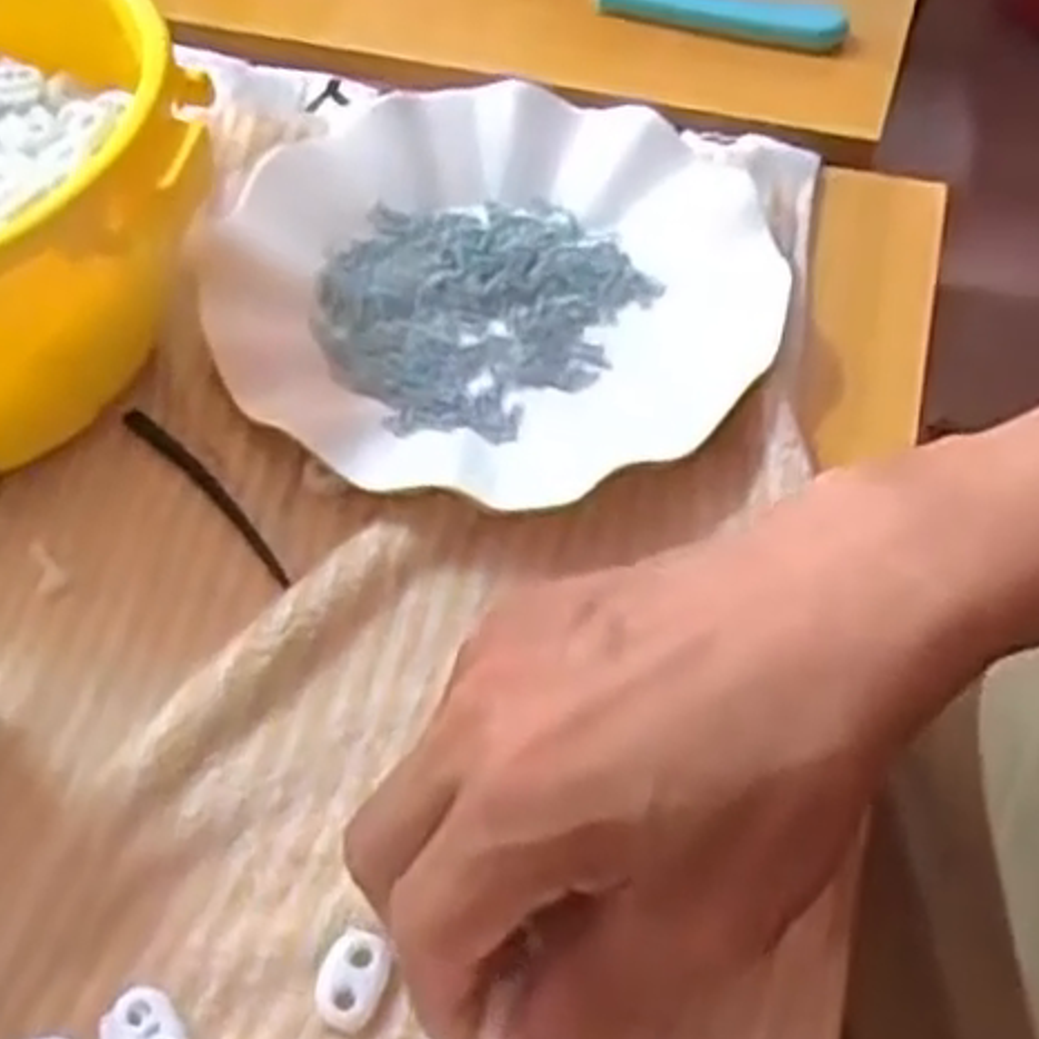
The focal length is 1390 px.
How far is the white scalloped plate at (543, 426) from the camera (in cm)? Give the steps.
Endpoints: (199, 298), (792, 298)
True span ≈ 19.6 cm
Span in the image = 792 - 199 = 593 px
Depth = focal length * true span / span in the image = 1390 * 19.6 / 593 = 45.9 cm
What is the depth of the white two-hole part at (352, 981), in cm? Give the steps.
Endpoints: (352, 926), (352, 1037)
True span ≈ 2.6 cm
Span in the image = 1037 - 926 = 111 px
Depth = focal length * true span / span in the image = 1390 * 2.6 / 111 = 32.6 cm
